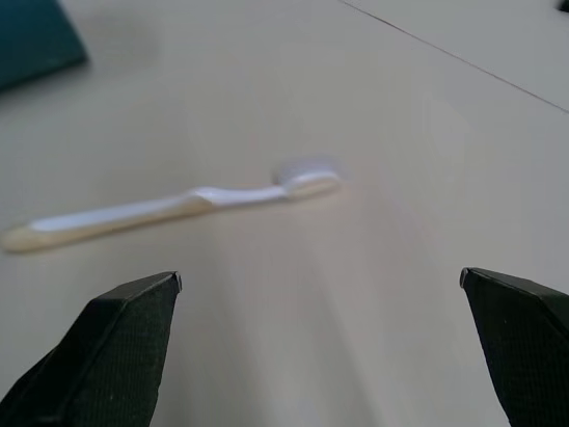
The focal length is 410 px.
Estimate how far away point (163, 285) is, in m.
0.092
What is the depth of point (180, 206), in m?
0.191
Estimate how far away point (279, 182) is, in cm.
20.7
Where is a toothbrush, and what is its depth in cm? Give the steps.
Location: (177, 211)
Endpoints: (1, 247), (336, 171)
Size in the image = sqrt((336 - 1)^2 + (247 - 171)^2) = 344 px
Real size ≈ 16.2 cm
Distance = focal length * real size / size in the image = 410 * 16.2 / 344 = 19.3 cm
